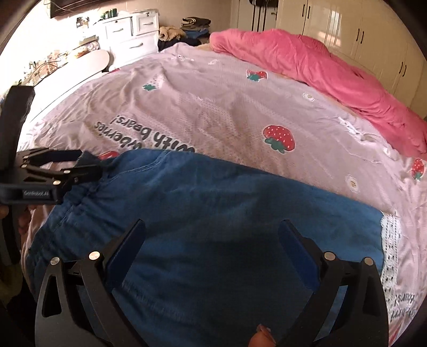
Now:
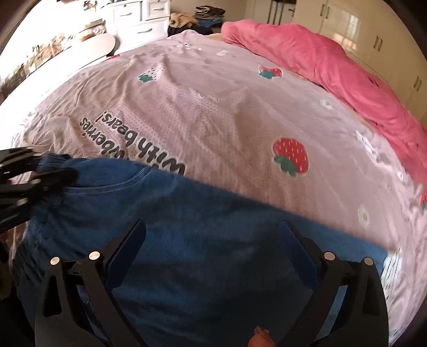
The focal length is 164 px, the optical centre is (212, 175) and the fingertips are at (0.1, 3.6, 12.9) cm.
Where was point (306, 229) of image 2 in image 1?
[297, 190]
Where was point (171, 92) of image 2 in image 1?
[174, 97]
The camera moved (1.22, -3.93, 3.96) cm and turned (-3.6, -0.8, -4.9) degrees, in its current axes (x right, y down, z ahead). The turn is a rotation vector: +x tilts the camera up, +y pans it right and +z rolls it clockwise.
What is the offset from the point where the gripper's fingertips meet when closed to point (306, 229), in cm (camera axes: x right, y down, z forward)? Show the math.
Same point in image 1: (297, 190)
Lens distortion: too large to triangulate
Depth by eye ≈ 13.4 cm
Right of the camera ≈ 9.1 cm
Down from the camera ≈ 5.3 cm
Offset = (right, down, depth) - fingertips = (9.1, 5.3, 13.4) - (0.1, 3.6, 12.9) = (9.0, 1.7, 0.5) cm
Between the fingers? no
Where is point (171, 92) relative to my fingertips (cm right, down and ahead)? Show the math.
Same point in image 1: (174, 97)
Lens distortion: too large to triangulate
Depth by eye ≈ 23.8 cm
Right of the camera ≈ -6.7 cm
Down from the camera ≈ -13.6 cm
Offset = (right, down, depth) - fingertips = (-6.7, -13.6, 23.8) - (0.1, 3.6, 12.9) = (-6.8, -17.2, 10.9) cm
Between the fingers? no
